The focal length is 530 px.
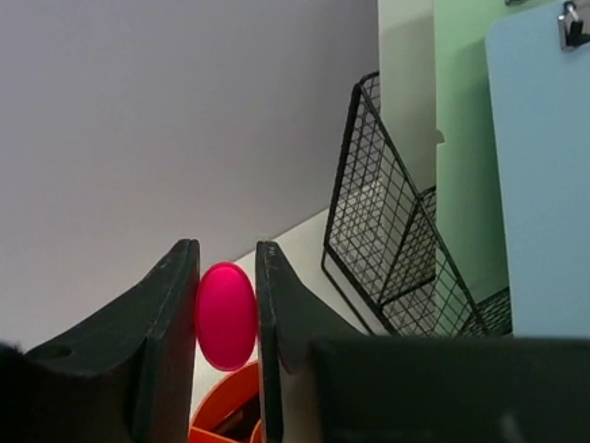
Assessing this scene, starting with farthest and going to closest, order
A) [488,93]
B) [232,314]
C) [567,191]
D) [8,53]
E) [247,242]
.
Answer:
[247,242]
[567,191]
[488,93]
[8,53]
[232,314]

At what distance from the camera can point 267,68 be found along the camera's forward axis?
401mm

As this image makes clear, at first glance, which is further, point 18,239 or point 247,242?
point 247,242

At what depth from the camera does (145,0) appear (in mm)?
299

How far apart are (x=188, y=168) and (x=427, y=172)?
0.595ft

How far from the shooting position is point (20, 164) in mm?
312

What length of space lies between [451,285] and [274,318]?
12.28 inches

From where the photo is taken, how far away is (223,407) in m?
0.37

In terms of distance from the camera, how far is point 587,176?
1.225 ft

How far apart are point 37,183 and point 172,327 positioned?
28.6 cm

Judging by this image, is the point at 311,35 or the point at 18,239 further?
the point at 311,35

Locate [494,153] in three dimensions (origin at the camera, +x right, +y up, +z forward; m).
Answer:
(0.129, 0.045, 0.354)

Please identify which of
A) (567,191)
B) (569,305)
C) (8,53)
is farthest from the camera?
(569,305)

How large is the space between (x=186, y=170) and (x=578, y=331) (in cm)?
31.7

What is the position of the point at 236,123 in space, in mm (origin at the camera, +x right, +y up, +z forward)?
(-47, 78, 417)

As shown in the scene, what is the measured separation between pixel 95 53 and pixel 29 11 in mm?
46

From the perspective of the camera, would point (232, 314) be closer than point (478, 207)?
Yes

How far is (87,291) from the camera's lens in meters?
0.43

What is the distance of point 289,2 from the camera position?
0.37 metres

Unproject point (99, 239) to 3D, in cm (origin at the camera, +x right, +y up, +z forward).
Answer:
(-15.2, -1.4, 39.8)

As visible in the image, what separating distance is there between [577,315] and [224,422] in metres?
0.27

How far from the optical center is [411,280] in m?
0.49

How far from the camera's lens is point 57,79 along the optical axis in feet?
0.96
